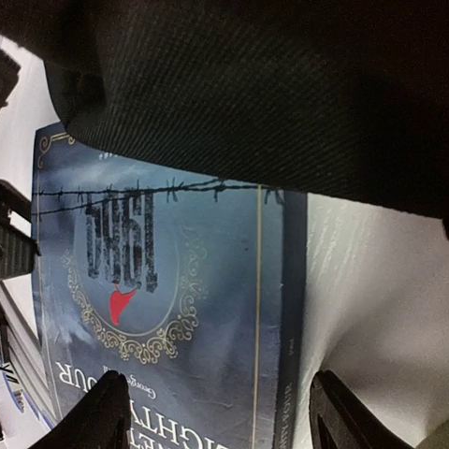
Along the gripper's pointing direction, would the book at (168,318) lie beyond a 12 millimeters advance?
yep
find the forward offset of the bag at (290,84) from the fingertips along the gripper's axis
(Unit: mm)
10
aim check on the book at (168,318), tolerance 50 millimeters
yep
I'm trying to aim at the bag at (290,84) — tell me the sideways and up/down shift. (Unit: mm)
11 right, then 86 up
